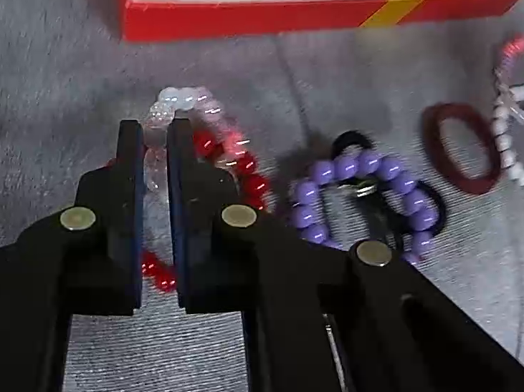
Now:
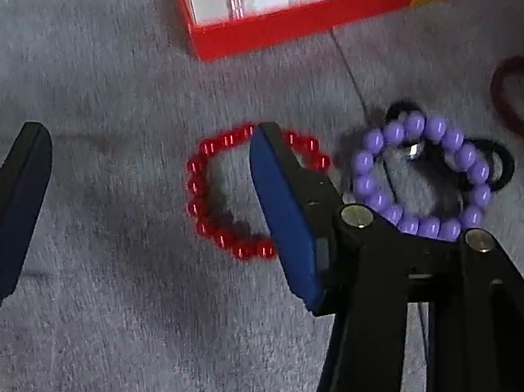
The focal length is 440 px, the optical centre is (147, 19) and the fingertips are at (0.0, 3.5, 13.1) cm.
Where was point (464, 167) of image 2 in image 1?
[409, 211]
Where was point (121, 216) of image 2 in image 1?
[19, 223]
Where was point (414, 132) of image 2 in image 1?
[366, 170]
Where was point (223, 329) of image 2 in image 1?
[140, 366]
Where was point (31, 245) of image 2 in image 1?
out of view
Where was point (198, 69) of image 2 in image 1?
[121, 51]
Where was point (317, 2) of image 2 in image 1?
[268, 2]
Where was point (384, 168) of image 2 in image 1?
[321, 199]
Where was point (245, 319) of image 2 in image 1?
[164, 355]
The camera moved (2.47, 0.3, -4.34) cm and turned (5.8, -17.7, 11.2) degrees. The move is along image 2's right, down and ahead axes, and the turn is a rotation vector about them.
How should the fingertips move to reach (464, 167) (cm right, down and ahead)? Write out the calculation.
Same point in image 1: (409, 211)
Lens distortion: noticeable, but triangulation still works here
Corrected for the turn = (409, 211) rotated by (-5.8, 17.7, -11.2) degrees = (726, 247)
Disparity in x = 726 − 464 = 262 px
Pixels from centre = 726 − 147 = 579 px
Depth = (focal length × move right − pixels from centre × move ahead) ÷ disparity = (440 × 2.47 − 579 × (-4.34)) ÷ 262 = (1086.8 − (-2512.86)) ÷ 262 = 3599.66 ÷ 262 = 13.7 cm
Right of the camera ≈ 12.9 cm
Down from the camera ≈ 6.0 cm
From the fingertips = (right, down, depth) − fingertips = (12.9, 6.0, 13.7) − (0.0, 3.5, 13.1) = (12.9, 2.5, 0.6) cm
Between the fingers? no
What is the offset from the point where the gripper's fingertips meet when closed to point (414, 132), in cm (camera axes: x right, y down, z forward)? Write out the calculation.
Same point in image 1: (366, 170)
Lens distortion: noticeable, but triangulation still works here
Corrected for the turn = (366, 170) rotated by (-5.8, 17.7, -11.2) degrees = (632, 194)
Disparity in x = 632 − 414 = 218 px
Pixels from centre = 632 − 147 = 485 px
Depth = (focal length × move right − pixels from centre × move ahead) ÷ disparity = (440 × 2.47 − 485 × (-4.34)) ÷ 218 = (1086.8 − (-2104.9)) ÷ 218 = 3191.7 ÷ 218 = 14.6 cm
Right of the camera ≈ 10.5 cm
Down from the camera ≈ 4.5 cm
From the fingertips = (right, down, depth) − fingertips = (10.5, 4.5, 14.6) − (0.0, 3.5, 13.1) = (10.5, 1.0, 1.5) cm
Between the fingers? no
